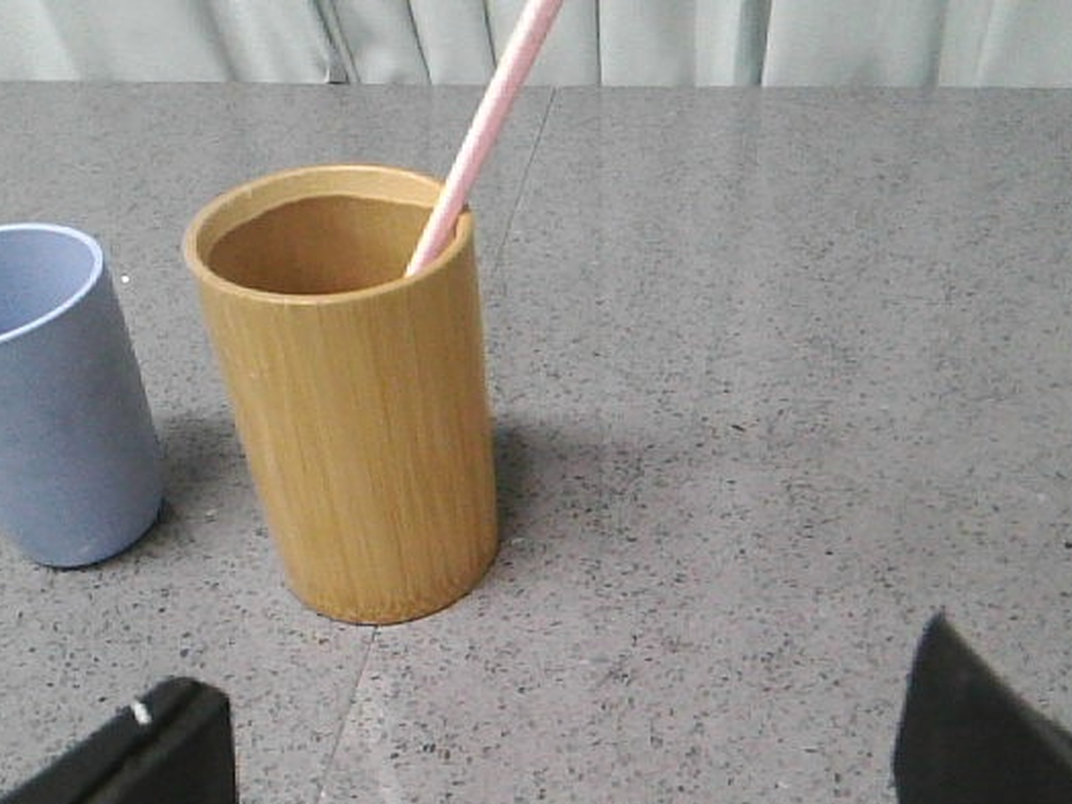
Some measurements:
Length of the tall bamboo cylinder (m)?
0.150 m.
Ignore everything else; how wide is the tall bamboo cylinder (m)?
0.076 m.
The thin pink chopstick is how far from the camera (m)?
0.285 m.
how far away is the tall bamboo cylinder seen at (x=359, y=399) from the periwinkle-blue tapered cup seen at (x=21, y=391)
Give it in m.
0.111 m.
